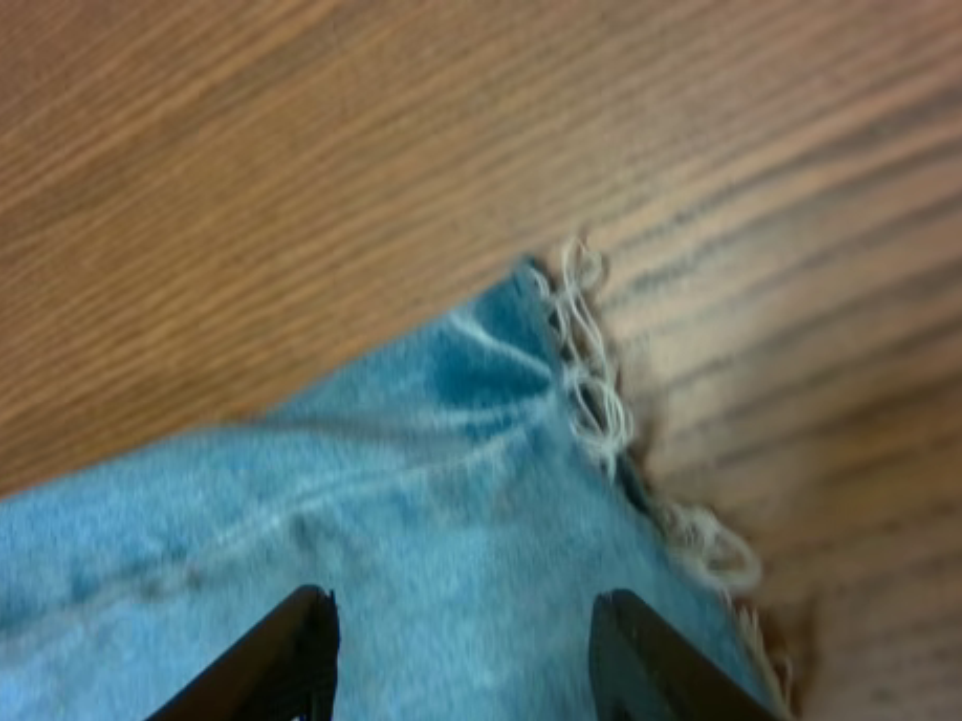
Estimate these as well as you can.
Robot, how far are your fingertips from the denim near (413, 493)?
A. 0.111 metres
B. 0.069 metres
B. 0.069 metres

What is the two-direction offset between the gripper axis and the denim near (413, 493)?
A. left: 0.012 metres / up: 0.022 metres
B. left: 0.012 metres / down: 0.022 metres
B. left: 0.012 metres / down: 0.022 metres

